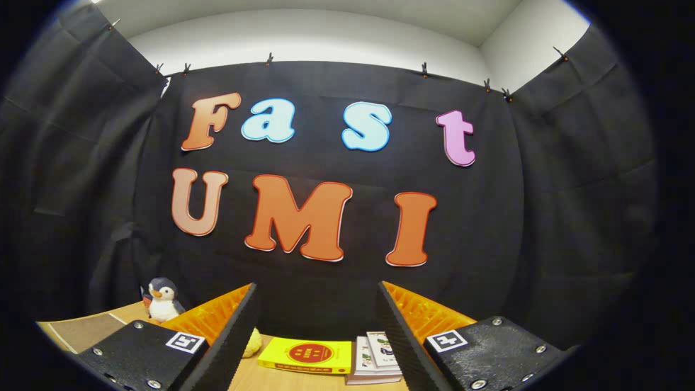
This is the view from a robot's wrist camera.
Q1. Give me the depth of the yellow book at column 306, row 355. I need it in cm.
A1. 52.4 centimeters

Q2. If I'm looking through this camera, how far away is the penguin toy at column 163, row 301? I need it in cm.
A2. 50.7 centimeters

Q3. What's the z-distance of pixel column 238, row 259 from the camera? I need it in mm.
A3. 813 millimeters

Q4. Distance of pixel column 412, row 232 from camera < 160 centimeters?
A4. Yep

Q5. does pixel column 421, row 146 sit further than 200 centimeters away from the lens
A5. Nope

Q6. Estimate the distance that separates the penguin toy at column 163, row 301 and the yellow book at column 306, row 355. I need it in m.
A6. 0.506 meters

